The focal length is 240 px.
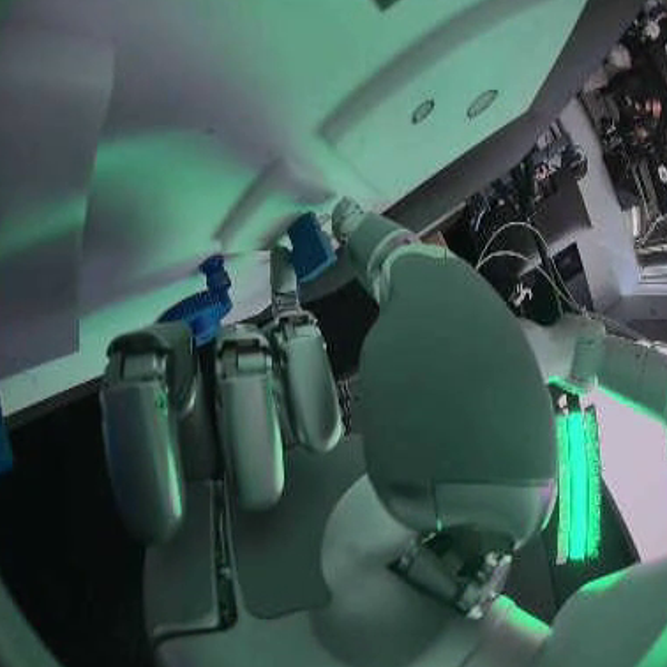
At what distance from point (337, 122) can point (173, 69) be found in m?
0.06

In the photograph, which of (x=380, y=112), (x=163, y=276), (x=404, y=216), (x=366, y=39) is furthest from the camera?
(x=404, y=216)

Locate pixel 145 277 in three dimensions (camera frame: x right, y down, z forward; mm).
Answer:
(-92, -19, 94)

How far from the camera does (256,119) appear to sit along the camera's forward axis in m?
0.06

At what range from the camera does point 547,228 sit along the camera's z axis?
926 mm

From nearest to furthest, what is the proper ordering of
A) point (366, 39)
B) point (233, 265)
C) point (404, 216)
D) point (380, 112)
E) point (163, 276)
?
point (366, 39), point (380, 112), point (163, 276), point (233, 265), point (404, 216)

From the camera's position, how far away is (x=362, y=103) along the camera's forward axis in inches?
2.75

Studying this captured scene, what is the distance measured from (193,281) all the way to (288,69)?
11.5 cm

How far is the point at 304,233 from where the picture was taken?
122mm

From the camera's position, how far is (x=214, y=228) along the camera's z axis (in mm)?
98

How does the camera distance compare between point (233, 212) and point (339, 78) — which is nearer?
point (339, 78)

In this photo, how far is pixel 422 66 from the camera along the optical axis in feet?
0.19

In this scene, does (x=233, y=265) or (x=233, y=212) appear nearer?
(x=233, y=212)

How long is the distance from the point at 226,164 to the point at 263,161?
0.01 metres

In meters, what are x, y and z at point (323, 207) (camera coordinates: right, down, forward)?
(-0.006, -0.059, 0.131)

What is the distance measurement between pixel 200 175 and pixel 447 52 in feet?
0.31

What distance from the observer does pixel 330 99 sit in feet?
0.22

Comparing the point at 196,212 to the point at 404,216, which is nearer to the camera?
the point at 196,212

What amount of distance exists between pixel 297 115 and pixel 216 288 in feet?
0.28

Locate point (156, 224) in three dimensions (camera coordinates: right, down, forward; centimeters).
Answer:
(-6.6, -3.0, 7.1)

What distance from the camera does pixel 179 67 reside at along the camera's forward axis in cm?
3.3

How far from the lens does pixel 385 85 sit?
65mm

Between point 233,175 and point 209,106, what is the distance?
0.03 meters
